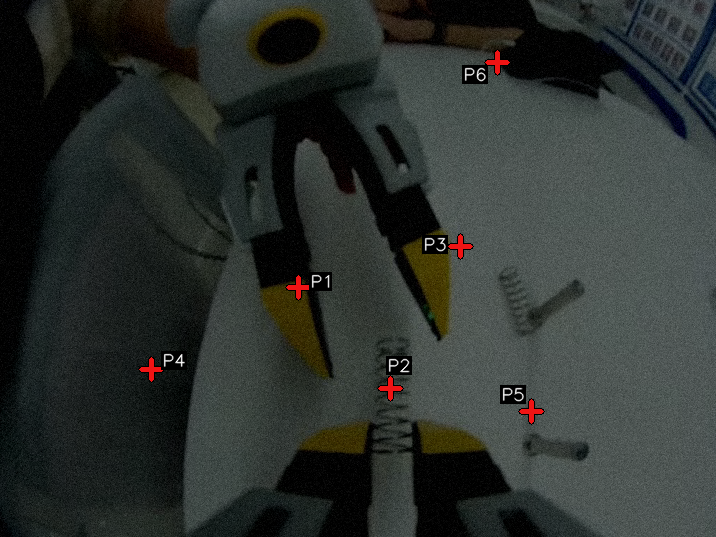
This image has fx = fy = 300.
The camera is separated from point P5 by 0.162 meters.
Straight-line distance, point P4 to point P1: 0.179 meters.
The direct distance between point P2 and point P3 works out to 0.121 meters.
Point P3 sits 0.223 meters from the camera.
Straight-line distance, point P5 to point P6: 0.559 meters.
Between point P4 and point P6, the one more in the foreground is point P4.
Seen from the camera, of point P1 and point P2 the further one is point P2.
